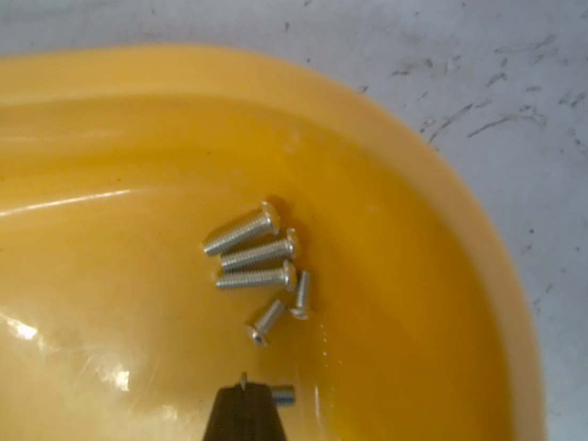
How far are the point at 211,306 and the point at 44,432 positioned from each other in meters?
0.06

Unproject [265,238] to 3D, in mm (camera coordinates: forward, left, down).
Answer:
(110, 9, 5)

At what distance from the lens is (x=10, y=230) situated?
0.09 meters

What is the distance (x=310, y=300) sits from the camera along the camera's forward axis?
117 millimetres

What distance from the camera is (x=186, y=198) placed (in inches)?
4.05

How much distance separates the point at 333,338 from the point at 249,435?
0.05m

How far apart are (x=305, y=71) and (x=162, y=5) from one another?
46 millimetres

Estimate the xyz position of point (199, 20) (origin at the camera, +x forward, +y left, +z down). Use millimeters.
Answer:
(100, 28, -55)

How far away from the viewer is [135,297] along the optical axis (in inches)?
4.07

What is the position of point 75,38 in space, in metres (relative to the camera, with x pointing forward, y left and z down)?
(0.093, 0.063, -0.049)

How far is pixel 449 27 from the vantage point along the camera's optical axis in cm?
11.8

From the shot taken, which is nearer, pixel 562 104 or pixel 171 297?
pixel 171 297

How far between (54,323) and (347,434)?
10.0 centimetres

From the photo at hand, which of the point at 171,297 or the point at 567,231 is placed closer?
the point at 171,297

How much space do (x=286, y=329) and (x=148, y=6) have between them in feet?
0.33

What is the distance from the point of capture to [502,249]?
0.433 feet

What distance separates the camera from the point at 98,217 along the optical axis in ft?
0.32

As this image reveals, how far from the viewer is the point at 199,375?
0.11 meters

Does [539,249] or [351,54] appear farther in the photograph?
[539,249]

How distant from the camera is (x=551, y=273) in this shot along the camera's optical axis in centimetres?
13.7

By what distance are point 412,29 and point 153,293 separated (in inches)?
4.33
